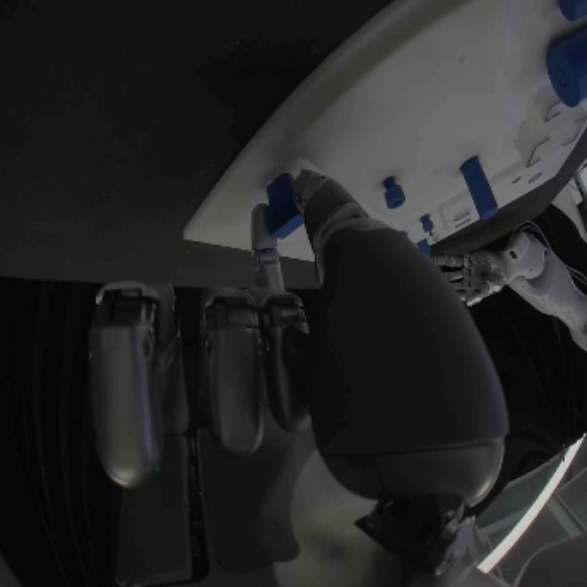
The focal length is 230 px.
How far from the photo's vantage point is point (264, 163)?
0.119 metres

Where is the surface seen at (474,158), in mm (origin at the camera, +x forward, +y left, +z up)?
(122, -133, 77)

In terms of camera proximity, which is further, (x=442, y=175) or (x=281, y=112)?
(x=442, y=175)

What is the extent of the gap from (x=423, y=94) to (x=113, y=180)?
16.9cm

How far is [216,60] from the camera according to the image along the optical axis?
7.0 centimetres

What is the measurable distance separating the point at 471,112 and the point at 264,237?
13.8 centimetres

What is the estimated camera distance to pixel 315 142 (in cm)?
9.5

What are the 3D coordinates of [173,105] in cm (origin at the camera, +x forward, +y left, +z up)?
(8.1, 5.6, 6.6)

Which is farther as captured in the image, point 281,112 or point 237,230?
point 237,230

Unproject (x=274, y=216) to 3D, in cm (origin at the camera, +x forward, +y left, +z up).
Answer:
(12.8, 1.1, 3.5)

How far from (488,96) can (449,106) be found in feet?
0.091

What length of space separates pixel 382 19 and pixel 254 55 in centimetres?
5.3

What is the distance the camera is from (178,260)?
21.1cm

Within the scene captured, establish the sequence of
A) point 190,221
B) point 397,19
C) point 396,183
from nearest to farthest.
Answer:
point 397,19 → point 396,183 → point 190,221

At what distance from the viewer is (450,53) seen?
0.056 metres

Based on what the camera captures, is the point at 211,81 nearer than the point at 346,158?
Yes

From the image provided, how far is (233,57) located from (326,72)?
0.127 ft

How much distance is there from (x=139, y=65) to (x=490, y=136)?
0.202 metres

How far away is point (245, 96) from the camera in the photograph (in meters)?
0.088

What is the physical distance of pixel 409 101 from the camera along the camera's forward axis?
79mm

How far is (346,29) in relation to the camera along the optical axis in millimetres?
66

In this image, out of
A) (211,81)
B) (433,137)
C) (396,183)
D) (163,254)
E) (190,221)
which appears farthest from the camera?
(163,254)

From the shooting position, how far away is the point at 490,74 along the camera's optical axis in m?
0.062
